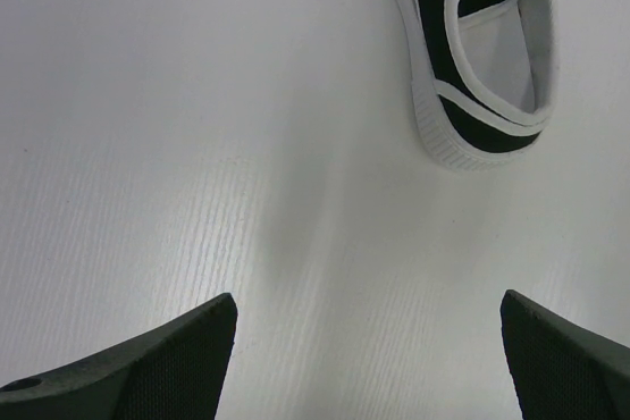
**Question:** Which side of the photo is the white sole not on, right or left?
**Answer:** Left

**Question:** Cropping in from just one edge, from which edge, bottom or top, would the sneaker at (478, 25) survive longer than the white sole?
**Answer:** Bottom

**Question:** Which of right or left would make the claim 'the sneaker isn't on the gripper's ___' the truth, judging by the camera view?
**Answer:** Left

